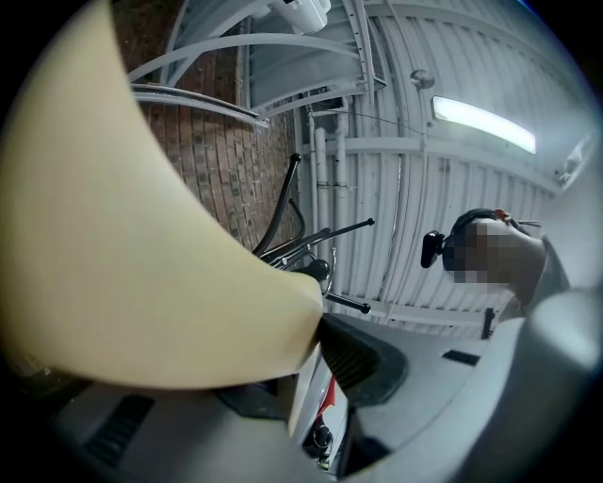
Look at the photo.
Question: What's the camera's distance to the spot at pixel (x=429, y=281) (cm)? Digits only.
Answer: 137.4

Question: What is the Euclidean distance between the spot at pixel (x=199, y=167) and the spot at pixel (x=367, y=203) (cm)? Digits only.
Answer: 149.1

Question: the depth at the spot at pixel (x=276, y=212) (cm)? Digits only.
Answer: 24.1

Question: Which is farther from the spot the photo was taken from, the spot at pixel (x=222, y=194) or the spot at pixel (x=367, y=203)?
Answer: spot at pixel (x=367, y=203)

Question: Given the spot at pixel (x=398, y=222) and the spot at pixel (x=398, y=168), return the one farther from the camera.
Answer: spot at pixel (x=398, y=222)

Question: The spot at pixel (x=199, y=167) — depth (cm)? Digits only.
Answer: 49.3

